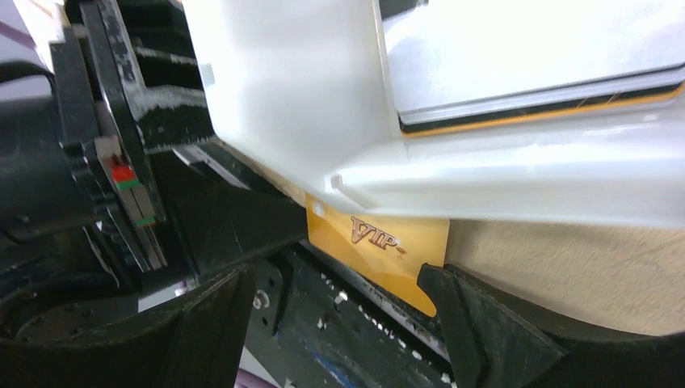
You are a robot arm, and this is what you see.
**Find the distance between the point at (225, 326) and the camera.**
approximately 4.4 inches

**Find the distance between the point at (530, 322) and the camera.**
approximately 3.1 inches

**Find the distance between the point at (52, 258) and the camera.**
approximately 7.1 inches

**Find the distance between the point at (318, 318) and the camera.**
approximately 9.0 inches

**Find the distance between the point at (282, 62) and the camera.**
approximately 4.4 inches

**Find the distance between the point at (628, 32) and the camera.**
approximately 3.9 inches

